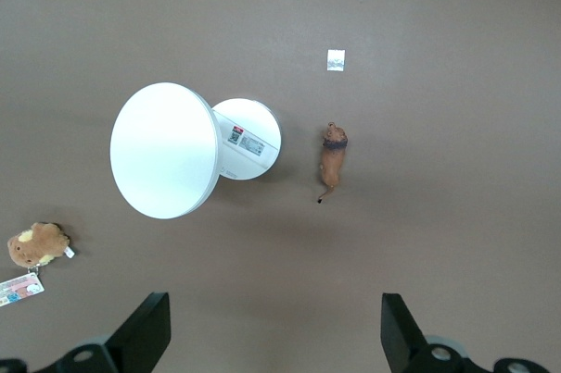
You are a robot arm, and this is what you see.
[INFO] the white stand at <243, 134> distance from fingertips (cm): 37.5
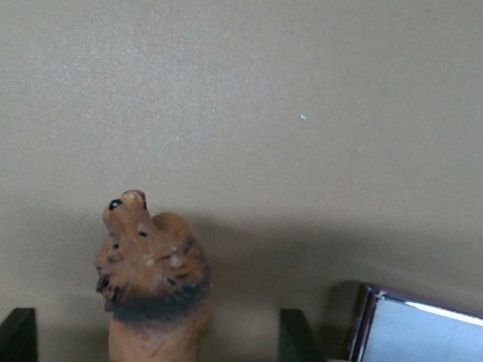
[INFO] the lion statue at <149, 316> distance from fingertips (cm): 4.5
